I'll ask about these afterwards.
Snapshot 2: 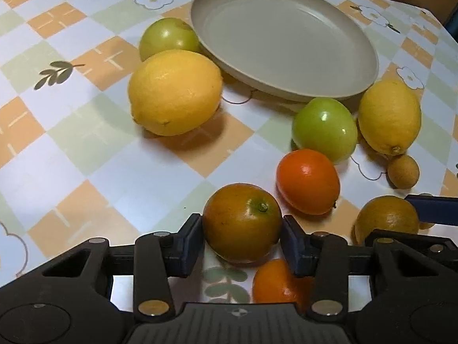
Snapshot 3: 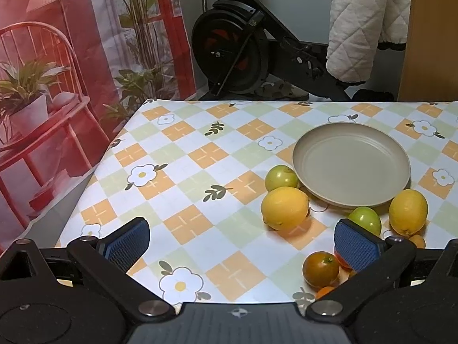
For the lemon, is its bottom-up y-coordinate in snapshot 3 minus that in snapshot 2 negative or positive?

negative

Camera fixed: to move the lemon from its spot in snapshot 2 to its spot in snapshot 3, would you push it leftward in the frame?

no

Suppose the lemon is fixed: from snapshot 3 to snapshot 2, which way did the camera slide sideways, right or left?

right

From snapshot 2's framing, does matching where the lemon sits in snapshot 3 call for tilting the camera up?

yes

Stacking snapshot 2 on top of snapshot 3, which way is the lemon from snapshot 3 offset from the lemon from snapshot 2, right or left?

right

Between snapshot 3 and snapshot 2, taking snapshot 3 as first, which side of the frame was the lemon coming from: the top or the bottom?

the bottom

